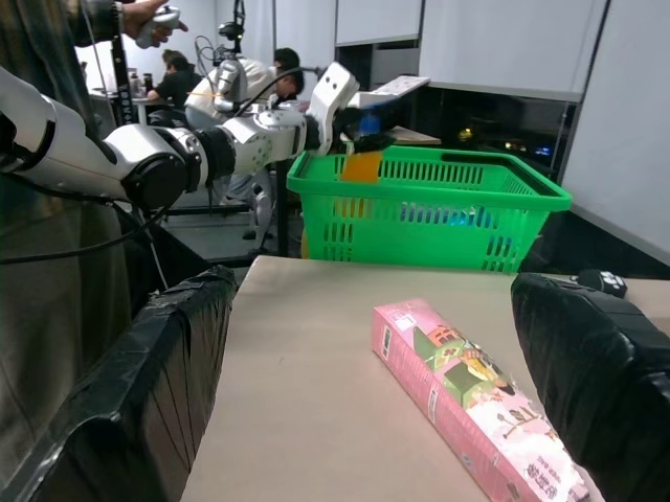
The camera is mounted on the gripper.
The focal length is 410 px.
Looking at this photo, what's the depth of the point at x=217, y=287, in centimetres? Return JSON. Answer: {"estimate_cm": 9.1}
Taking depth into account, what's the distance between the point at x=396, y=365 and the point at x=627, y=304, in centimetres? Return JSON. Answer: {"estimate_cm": 33.3}
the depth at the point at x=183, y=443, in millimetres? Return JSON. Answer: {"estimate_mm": 70}
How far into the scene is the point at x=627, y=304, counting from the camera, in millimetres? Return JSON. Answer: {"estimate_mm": 74}
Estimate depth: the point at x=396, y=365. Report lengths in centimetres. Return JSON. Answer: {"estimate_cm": 39.2}
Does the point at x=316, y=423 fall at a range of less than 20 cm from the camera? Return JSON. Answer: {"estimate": false}
